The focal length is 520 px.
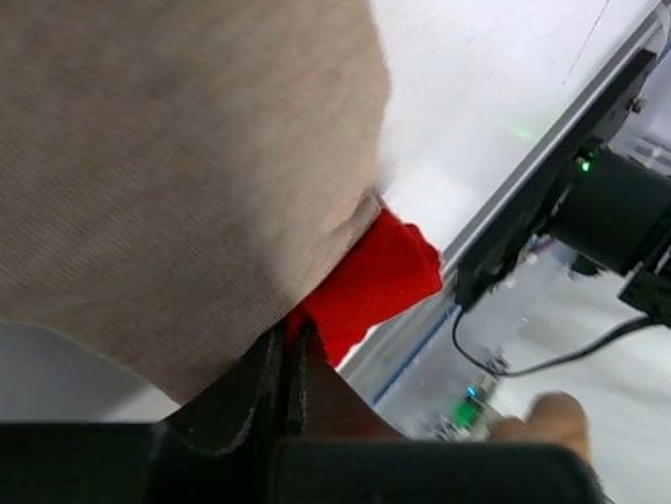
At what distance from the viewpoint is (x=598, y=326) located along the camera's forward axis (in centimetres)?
105.6

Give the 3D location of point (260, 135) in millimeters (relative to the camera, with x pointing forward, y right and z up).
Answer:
(91, -13, 20)

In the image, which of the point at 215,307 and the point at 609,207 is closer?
the point at 215,307

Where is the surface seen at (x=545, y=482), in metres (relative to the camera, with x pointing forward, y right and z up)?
(0.032, 0.013, -0.014)

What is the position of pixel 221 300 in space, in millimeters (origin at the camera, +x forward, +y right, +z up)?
(106, -23, -10)

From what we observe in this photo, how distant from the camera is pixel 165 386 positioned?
0.108 metres

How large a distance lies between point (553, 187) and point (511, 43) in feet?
0.514

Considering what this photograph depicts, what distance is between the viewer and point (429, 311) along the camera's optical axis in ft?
0.987

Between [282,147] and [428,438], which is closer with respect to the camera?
[282,147]

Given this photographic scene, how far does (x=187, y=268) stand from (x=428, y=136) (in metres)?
0.104

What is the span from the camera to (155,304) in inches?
3.70

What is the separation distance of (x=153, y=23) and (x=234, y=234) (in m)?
0.042

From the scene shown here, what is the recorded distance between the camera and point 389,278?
139mm

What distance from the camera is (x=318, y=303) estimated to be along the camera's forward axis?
13.7 centimetres

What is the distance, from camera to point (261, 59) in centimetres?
8.3

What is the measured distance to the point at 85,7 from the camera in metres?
0.060

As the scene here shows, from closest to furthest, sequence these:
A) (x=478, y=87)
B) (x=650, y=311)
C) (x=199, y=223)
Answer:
(x=199, y=223) → (x=478, y=87) → (x=650, y=311)

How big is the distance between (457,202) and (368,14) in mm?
142

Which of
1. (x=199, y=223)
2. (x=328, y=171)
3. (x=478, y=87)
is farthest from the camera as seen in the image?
(x=478, y=87)

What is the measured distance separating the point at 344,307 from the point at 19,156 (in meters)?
0.091

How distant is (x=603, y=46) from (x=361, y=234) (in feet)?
0.709

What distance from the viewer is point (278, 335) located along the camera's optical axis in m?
0.126

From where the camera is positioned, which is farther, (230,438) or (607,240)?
(607,240)
